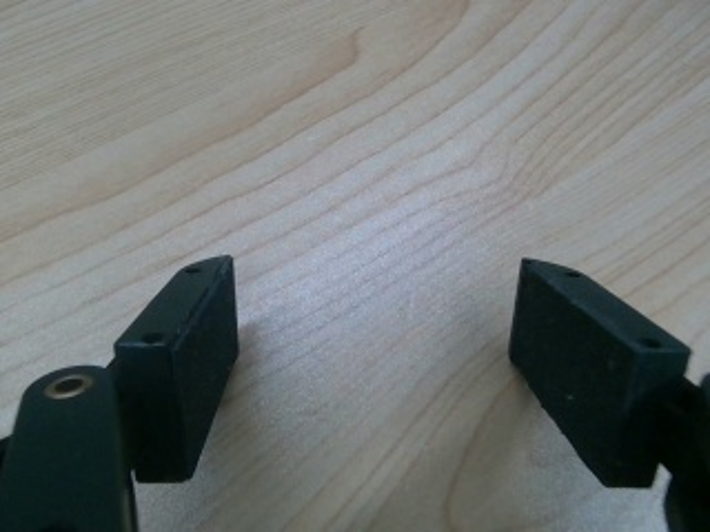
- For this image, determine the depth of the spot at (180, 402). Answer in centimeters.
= 6.4
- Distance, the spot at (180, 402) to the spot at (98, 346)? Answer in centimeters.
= 5.2
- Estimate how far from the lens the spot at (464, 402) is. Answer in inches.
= 4.0
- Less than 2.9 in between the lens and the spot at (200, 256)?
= Nope.
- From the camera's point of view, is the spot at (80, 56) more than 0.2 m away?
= Nope.
